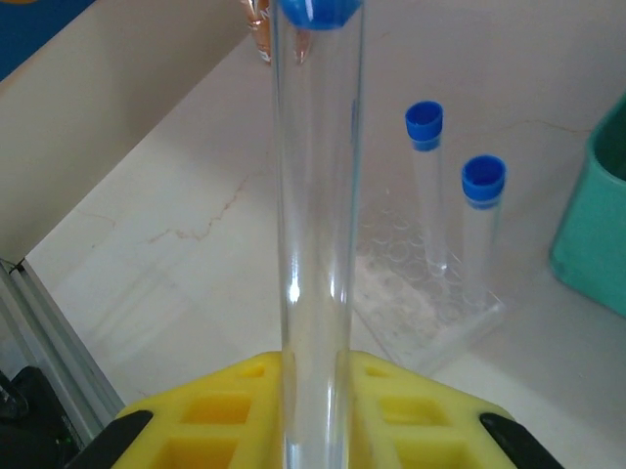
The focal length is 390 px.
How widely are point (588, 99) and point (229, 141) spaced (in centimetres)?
35.8

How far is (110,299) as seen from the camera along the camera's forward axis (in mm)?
390

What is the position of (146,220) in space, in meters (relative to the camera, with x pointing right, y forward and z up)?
(-0.185, 0.430, 0.016)

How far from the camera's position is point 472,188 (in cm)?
14.3

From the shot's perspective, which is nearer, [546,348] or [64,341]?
[546,348]

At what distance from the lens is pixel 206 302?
13.79 inches

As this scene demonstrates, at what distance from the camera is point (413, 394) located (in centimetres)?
7.0

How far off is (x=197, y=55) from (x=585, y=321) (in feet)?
1.886

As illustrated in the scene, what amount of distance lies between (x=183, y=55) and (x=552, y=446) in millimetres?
605

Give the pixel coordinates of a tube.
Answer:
(315, 195)

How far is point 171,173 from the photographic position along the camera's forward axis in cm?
45.7

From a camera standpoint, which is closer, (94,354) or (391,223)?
(391,223)

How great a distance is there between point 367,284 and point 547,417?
0.144 meters

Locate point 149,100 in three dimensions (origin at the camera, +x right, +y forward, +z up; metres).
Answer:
(-0.234, 0.553, 0.195)

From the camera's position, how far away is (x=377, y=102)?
407 millimetres

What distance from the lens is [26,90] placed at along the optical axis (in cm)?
44.5

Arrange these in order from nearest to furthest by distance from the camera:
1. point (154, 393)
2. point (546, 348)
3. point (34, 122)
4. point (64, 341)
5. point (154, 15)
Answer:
1. point (546, 348)
2. point (154, 393)
3. point (64, 341)
4. point (34, 122)
5. point (154, 15)

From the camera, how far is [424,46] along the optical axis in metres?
0.427
